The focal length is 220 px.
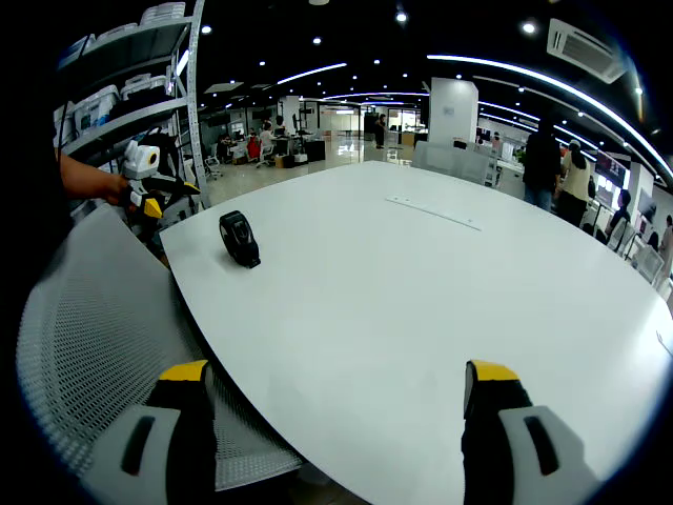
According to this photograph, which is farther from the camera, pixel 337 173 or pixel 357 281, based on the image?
pixel 337 173

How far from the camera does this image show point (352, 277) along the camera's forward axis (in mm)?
344

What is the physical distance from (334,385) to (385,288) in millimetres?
164

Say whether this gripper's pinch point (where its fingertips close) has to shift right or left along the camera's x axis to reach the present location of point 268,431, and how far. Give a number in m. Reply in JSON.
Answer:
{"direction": "left", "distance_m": 0.073}

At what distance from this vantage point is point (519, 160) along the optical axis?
275.6cm

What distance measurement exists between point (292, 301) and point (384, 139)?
5.637m

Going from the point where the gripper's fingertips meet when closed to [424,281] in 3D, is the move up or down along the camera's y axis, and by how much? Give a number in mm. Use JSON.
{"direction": "up", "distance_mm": 30}

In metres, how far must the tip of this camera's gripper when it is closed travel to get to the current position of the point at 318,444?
0.107

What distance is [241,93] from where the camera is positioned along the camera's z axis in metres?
4.477

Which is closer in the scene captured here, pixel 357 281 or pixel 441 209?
pixel 357 281

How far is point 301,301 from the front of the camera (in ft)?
0.993

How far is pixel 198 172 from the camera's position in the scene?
0.931m

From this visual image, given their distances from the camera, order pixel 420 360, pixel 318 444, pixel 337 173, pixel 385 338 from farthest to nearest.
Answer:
pixel 337 173 → pixel 385 338 → pixel 420 360 → pixel 318 444

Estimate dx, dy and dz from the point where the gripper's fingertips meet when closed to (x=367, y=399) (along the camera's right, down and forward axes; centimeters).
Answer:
(2.2, 7.4, 6.3)

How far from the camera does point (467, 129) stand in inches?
145.96

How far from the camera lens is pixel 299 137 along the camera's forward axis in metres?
4.487

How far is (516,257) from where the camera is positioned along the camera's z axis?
0.388 m

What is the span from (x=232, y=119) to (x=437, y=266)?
692.5 centimetres

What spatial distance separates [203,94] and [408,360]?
6.759 meters

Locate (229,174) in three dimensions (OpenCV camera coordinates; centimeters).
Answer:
(-254.4, -198.9, 436.7)

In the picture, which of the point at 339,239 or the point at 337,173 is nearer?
the point at 339,239

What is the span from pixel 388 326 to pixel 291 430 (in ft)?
0.547

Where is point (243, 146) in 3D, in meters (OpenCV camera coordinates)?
(-2.505, -2.935, 4.787)

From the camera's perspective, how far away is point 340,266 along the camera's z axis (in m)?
0.369

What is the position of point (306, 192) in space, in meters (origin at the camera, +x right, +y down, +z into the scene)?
(-0.114, -0.227, 0.703)

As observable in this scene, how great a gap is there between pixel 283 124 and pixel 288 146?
3.431ft

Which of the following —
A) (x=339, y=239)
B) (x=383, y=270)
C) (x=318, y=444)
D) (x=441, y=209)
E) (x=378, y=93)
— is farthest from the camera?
(x=378, y=93)
